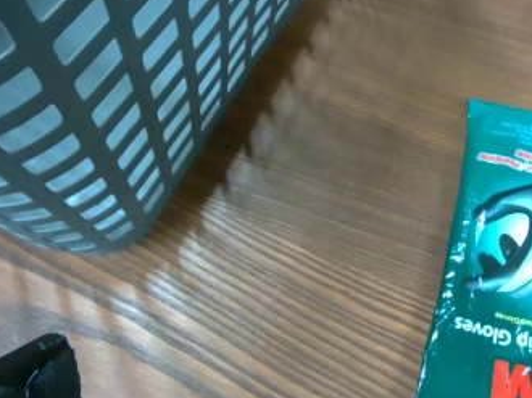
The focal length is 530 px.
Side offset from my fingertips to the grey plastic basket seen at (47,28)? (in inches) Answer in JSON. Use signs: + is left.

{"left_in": 3.5}

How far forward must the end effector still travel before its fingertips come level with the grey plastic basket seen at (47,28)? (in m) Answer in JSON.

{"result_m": 0.096}

